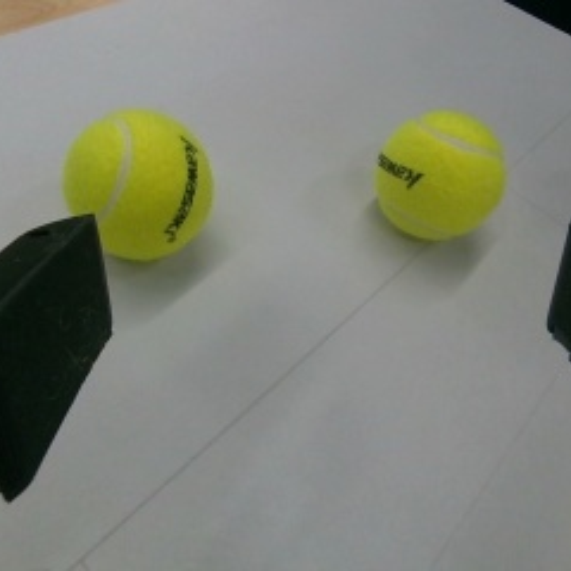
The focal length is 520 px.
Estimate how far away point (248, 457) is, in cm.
20.2
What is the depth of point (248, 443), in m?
0.21
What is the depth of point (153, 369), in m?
0.22
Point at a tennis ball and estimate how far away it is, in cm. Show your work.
Location: (139, 179)
Edges: (89, 124), (190, 238)
Span in pixels = √((190 - 89)² + (238 - 124)²) = 152 px
Actual span ≈ 6.3 cm
Distance from the camera = focal length × actual span / span in pixels = 520 × 6.3 / 152 = 21.6 cm
